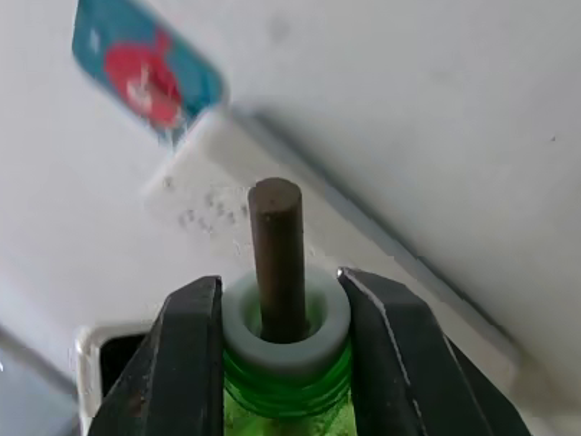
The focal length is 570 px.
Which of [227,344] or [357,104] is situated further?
[357,104]

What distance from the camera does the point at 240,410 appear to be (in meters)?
0.091

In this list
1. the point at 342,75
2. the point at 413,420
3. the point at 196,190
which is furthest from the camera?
the point at 196,190

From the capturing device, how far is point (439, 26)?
185mm

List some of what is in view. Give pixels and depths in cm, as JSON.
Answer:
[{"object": "dark wick", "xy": [276, 256], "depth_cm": 8.2}]

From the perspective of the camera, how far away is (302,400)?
0.284 feet

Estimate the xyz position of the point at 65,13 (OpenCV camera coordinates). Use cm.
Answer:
(-11.2, -10.2, 27.2)

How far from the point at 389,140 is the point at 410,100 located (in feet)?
0.078

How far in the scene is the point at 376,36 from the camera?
0.199m

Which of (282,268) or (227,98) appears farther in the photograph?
(227,98)

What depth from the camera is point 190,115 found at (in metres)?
0.280

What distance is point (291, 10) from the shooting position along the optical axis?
0.209m

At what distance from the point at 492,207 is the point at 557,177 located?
30 mm

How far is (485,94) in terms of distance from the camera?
0.194m

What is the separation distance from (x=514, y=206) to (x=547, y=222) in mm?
13

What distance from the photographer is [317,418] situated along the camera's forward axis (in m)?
0.091

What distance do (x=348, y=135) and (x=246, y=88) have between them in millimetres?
51

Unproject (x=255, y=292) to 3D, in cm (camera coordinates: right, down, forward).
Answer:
(-0.6, 1.2, 9.2)
